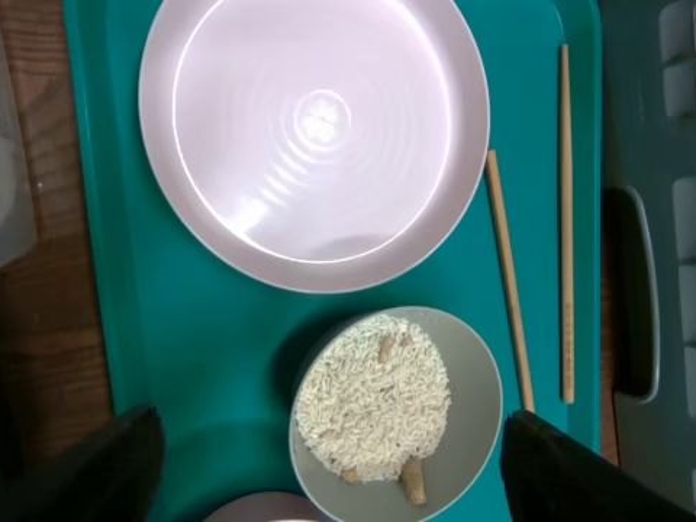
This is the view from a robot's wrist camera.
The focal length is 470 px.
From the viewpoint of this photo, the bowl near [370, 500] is 10 inches away.
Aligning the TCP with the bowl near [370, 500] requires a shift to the right.
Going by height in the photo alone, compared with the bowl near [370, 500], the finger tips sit higher.
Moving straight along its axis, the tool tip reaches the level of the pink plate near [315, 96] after 8 inches.
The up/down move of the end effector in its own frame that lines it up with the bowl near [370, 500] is 6 inches down.
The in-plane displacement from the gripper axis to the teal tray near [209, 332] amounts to 3 inches to the left and 3 inches down.
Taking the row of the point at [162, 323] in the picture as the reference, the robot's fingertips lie below it.
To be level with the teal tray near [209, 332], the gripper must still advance 6 inches.
